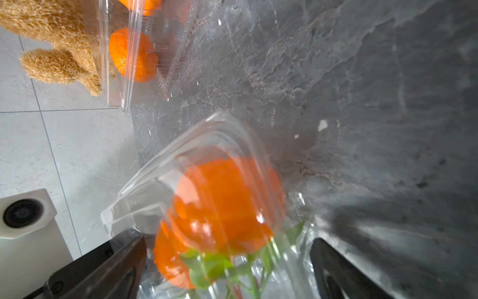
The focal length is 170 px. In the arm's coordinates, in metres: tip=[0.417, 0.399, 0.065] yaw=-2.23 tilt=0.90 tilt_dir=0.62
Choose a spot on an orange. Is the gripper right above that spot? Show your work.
Orange: pixel (147, 62)
Where the gripper would land: (279, 213)
Gap right in the image ≈ -0.197 m
Gap up in the image ≈ 0.124 m
Image right, in the arm's axes = (cos(yaw), sin(yaw)) = (cos(-2.23), sin(-2.23)) = (-0.612, -0.790)
Image up, in the arm's axes = (-sin(yaw), cos(yaw)) = (0.790, -0.612)
Move = gap right × image right + gap up × image up = -0.197 × (-0.612, -0.790) + 0.124 × (0.790, -0.612) = (0.219, 0.080) m
New position = tip + move = (0.417, 0.399) + (0.219, 0.080) = (0.636, 0.479) m
Distance to move = √(0.219² + 0.080²) = 0.233 m
Lined up (within 0.02 m)? 0.233 ≥ 0.02, so no
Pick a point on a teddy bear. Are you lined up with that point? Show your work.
Teddy bear: pixel (42, 20)
Where the gripper would land: (279, 213)
Gap right in the image ≈ -0.242 m
Gap up in the image ≈ 0.160 m
Image right, in the arm's axes = (cos(yaw), sin(yaw)) = (cos(-2.23), sin(-2.23)) = (-0.612, -0.790)
Image up, in the arm's axes = (-sin(yaw), cos(yaw)) = (0.790, -0.612)
Move = gap right × image right + gap up × image up = -0.242 × (-0.612, -0.790) + 0.160 × (0.790, -0.612) = (0.275, 0.093) m
New position = tip + move = (0.417, 0.399) + (0.275, 0.093) = (0.692, 0.492) m
Distance to move = √(0.275² + 0.093²) = 0.290 m
Lined up (within 0.02 m)? 0.290 ≥ 0.02, so no
